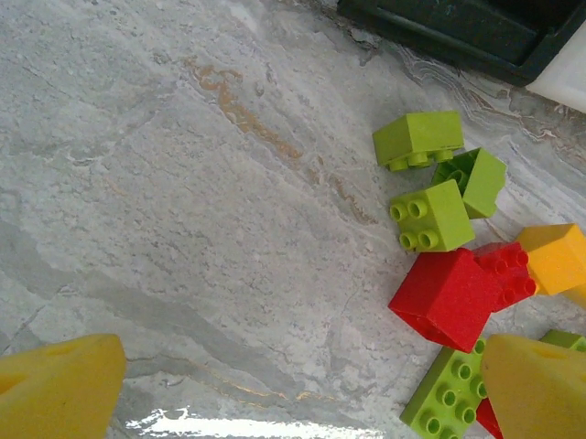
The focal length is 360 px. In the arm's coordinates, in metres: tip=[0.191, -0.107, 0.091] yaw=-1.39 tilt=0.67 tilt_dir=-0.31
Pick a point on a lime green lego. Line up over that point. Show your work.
Lime green lego: at (417, 137)
Going straight down, the gripper lands at: (243, 316)
Gap right in the picture: about 0.076 m
Gap up in the picture: about 0.084 m
Picture right, in the arm's axes = (cos(yaw), sin(yaw)) = (cos(-1.39), sin(-1.39)) = (0.180, -0.984)
Picture up, in the arm's axes = (-sin(yaw), cos(yaw)) = (0.984, 0.180)
Move = gap right * picture right + gap up * picture up = 0.076 * (0.180, -0.984) + 0.084 * (0.984, 0.180) = (0.096, -0.060) m
Goal = tip + move = (0.191, -0.107) + (0.096, -0.060) = (0.287, -0.167) m
Length of the move = sqrt(0.096^2 + (-0.060)^2) = 0.113 m
Lined up before moving (within 0.02 m)? 0.113 >= 0.02, so no
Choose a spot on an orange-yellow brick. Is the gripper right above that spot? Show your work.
Orange-yellow brick: at (556, 265)
Going straight down, the gripper lands at: (243, 316)
Gap right in the picture: about 0.175 m
Gap up in the picture: about 0.023 m
Picture right, in the arm's axes = (cos(yaw), sin(yaw)) = (cos(-1.39), sin(-1.39)) = (0.180, -0.984)
Picture up, in the arm's axes = (-sin(yaw), cos(yaw)) = (0.984, 0.180)
Move = gap right * picture right + gap up * picture up = 0.175 * (0.180, -0.984) + 0.023 * (0.984, 0.180) = (0.054, -0.168) m
Goal = tip + move = (0.191, -0.107) + (0.054, -0.168) = (0.245, -0.275) m
Length of the move = sqrt(0.054^2 + (-0.168)^2) = 0.176 m
Lined up (within 0.02 m)? 0.176 >= 0.02, so no
